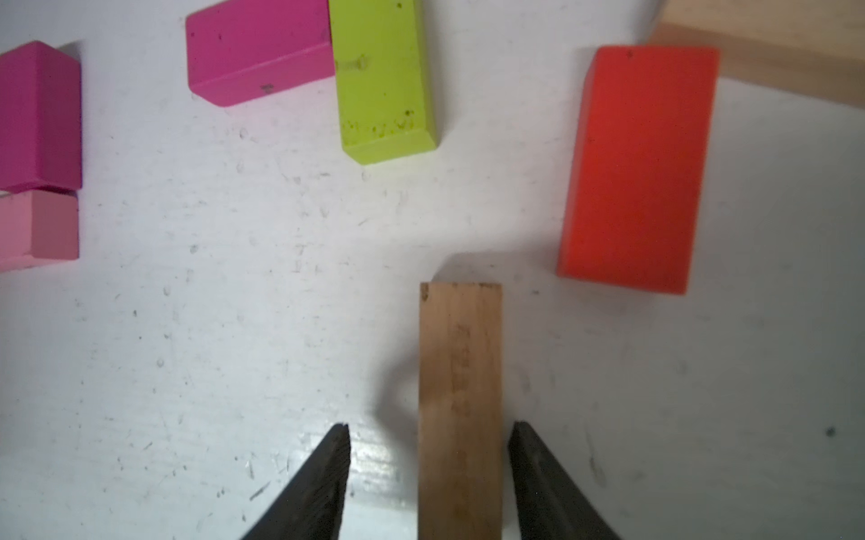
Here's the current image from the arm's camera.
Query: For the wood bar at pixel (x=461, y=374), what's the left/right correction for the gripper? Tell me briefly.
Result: It comes to 0.008m right.
